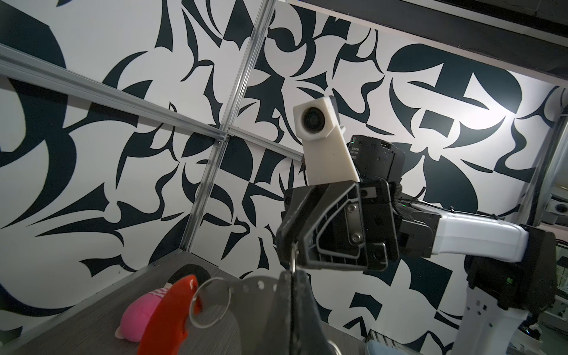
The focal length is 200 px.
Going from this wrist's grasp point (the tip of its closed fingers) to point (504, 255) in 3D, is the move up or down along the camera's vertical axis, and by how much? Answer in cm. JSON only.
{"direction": "down", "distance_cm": 7.0}

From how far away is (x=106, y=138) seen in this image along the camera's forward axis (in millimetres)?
387

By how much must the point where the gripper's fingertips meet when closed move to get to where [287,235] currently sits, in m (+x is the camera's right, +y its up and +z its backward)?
(-0.001, 0.014, -0.025)

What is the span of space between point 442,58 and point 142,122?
91.8cm

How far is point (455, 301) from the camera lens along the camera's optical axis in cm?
65.8

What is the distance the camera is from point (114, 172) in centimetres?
42.7

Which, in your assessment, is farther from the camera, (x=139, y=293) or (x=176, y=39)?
(x=139, y=293)

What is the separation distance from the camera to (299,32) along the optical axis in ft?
2.43

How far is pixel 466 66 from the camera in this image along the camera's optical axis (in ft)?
2.18

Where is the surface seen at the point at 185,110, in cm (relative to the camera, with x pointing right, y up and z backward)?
(-29.5, 15.7, -55.5)

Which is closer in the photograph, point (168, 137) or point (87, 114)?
point (87, 114)

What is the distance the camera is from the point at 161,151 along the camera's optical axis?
1.732 feet

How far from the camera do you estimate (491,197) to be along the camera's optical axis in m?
0.65

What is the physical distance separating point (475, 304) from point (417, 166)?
0.42 meters

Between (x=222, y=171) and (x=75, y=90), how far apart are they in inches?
19.51

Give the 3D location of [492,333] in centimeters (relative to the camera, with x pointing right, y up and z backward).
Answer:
(32.6, -25.0, -32.3)

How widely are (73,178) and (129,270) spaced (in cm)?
31.6

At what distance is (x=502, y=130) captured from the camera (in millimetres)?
649

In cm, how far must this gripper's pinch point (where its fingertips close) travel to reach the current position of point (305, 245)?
2.1

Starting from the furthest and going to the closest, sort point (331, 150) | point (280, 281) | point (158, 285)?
point (158, 285), point (331, 150), point (280, 281)

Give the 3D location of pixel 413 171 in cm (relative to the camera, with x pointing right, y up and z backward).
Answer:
(41.8, -0.5, -68.2)

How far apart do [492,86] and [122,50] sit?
1016 mm

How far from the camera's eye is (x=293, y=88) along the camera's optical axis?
74.0cm

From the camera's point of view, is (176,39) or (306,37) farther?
(306,37)

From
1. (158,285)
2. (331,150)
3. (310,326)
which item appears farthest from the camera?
(158,285)

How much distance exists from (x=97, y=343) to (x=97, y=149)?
13.24 inches

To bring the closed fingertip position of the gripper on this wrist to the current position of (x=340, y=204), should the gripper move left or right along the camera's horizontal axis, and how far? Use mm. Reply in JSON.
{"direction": "right", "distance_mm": 36}
